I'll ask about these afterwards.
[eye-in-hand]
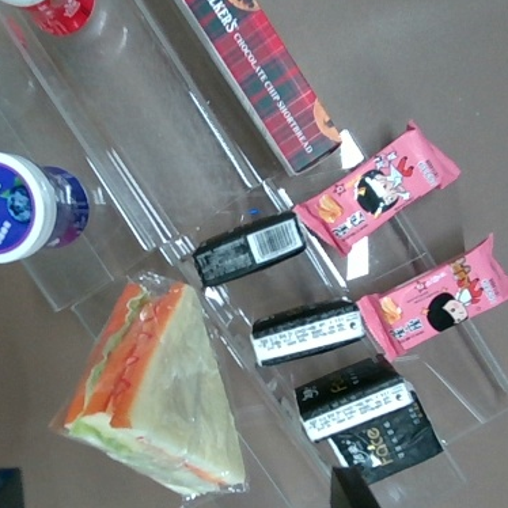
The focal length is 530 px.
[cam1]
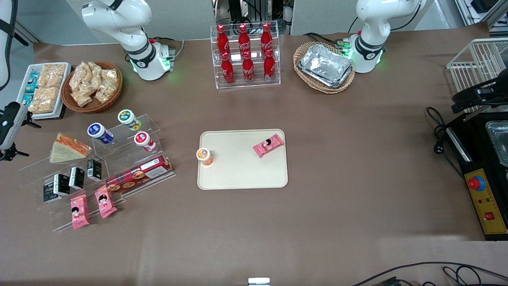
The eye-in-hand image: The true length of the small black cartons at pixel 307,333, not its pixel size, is 7.3 centimetres.
